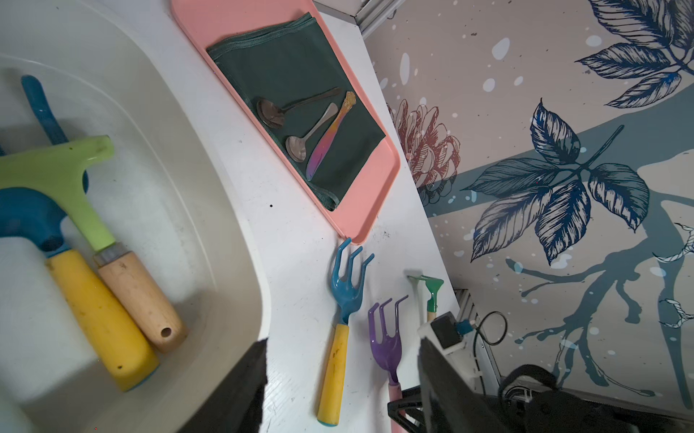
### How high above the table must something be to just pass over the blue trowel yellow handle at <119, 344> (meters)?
0.028 m.

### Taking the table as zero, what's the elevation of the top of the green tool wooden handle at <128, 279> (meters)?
0.032 m.

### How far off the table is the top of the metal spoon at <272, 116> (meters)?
0.021 m.

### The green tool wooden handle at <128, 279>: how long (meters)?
0.077 m.

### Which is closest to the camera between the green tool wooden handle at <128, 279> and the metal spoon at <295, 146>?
The green tool wooden handle.

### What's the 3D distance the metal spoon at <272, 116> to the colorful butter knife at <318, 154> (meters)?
0.086 m.

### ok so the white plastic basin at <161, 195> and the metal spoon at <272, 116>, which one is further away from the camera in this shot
The metal spoon.

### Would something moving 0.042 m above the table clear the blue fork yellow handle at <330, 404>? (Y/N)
Y.

